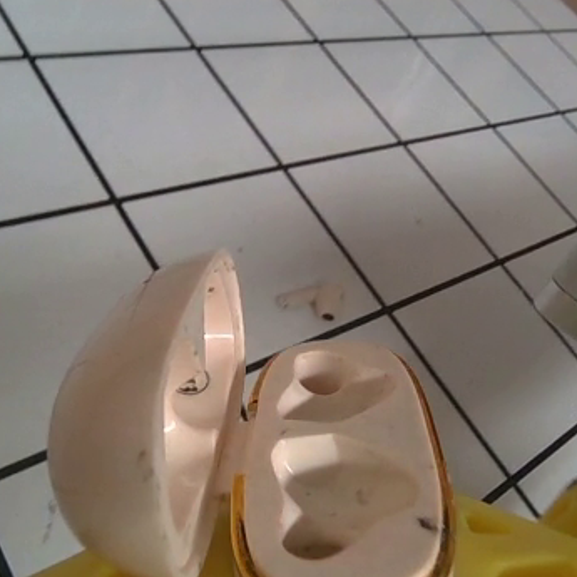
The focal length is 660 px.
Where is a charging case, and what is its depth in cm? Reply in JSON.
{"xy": [331, 477], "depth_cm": 7.5}
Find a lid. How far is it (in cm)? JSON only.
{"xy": [146, 415], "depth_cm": 5.7}
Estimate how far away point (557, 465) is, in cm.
32.1
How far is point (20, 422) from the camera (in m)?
0.230
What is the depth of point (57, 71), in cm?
33.8
